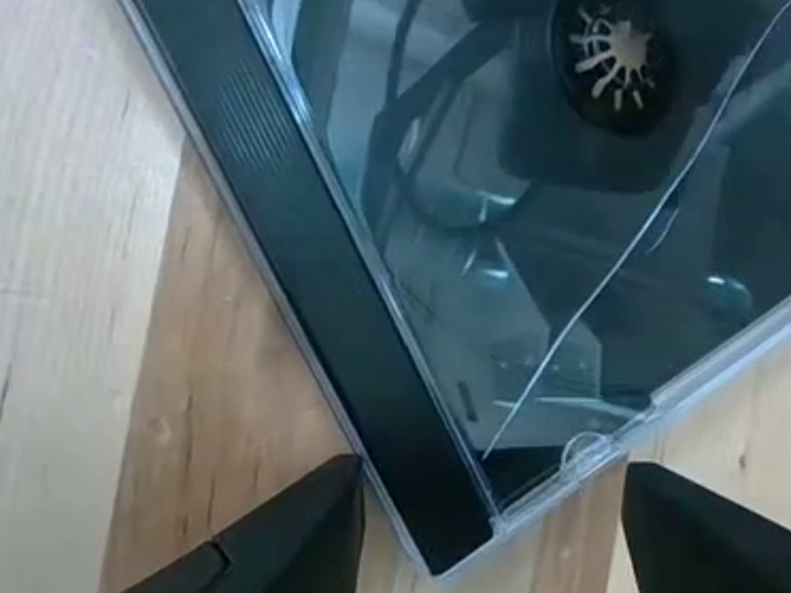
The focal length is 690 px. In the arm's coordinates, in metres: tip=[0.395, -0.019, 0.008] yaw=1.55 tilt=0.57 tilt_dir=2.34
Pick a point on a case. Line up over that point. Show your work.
Case: pixel (564, 181)
Spot straight below the gripper: (508, 495)
Error right in the picture ≈ 0.009 m
Error up in the picture ≈ 0.051 m
Picture right, in the arm's axes = (cos(yaw), sin(yaw)) = (cos(1.55), sin(1.55)) = (0.021, 1.000)
Picture up, in the arm's axes = (-sin(yaw), cos(yaw)) = (-1.000, 0.021)
Move = error right × picture right + error up × picture up = 0.009 × (0.021, 1.000) + 0.051 × (-1.000, 0.021) = (-0.051, 0.010) m
Target = tip + move = (0.395, -0.019) + (-0.051, 0.010) = (0.344, -0.009) m
Distance to move = √((-0.051)² + 0.010²) = 0.052 m
Lined up already (within 0.02 m)? 0.052 ≥ 0.02, so no
